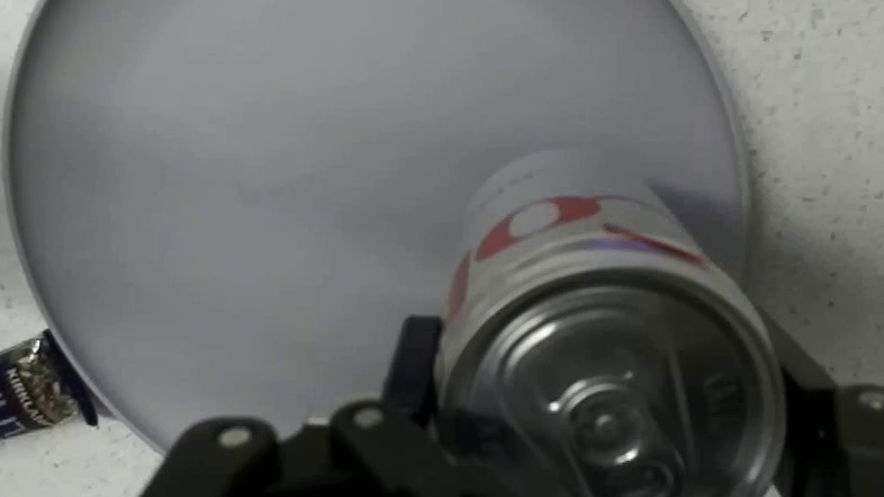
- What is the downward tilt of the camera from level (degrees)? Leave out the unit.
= 66
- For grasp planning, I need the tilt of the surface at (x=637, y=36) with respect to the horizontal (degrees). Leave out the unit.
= 15
